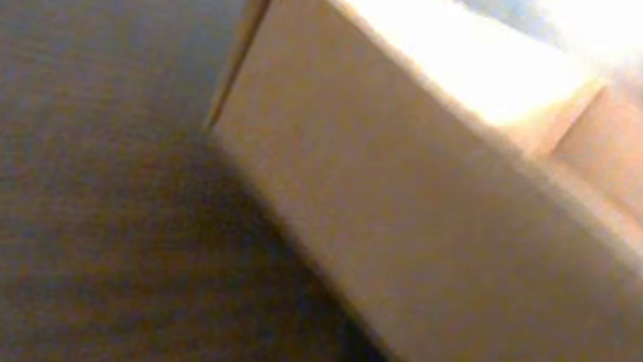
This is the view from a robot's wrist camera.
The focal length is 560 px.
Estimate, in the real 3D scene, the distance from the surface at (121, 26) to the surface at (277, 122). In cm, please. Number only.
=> 5
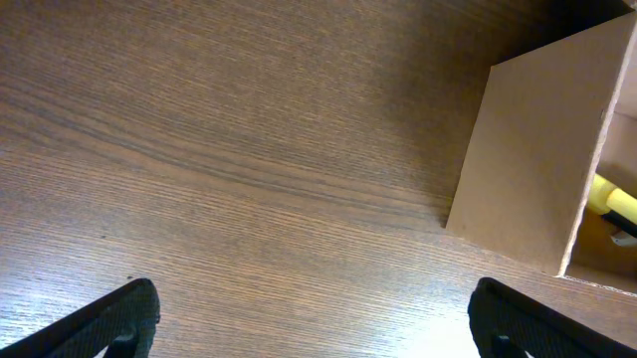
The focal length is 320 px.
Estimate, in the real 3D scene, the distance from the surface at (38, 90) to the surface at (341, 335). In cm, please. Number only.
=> 27
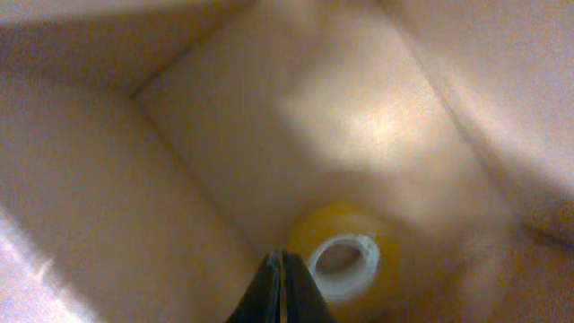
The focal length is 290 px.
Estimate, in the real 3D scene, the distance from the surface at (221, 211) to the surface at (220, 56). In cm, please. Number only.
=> 8
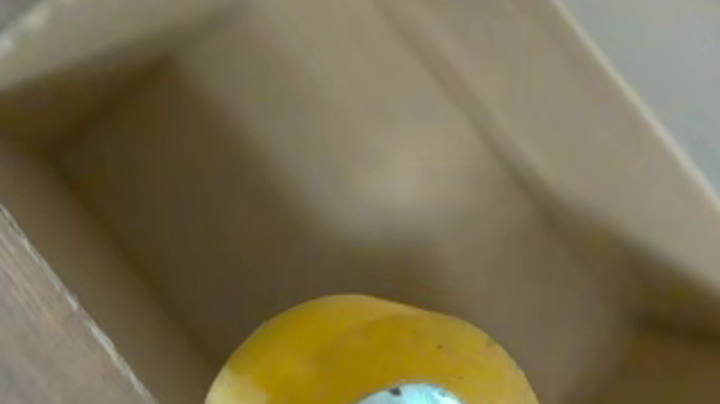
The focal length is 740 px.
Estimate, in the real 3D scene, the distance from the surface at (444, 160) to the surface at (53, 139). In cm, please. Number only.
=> 14
